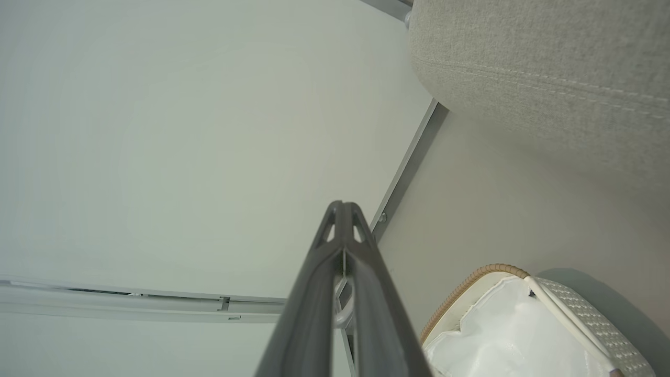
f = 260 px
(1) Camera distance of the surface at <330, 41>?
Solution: 56.3 cm
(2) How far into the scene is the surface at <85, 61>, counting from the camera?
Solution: 47.8 cm
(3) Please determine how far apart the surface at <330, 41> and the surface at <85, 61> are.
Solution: 50.2 cm
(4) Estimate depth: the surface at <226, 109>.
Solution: 58.1 cm
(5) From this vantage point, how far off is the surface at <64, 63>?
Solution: 47.0 cm
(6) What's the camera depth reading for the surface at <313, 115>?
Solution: 62.9 cm
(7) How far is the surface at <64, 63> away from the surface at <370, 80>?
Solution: 64.4 cm
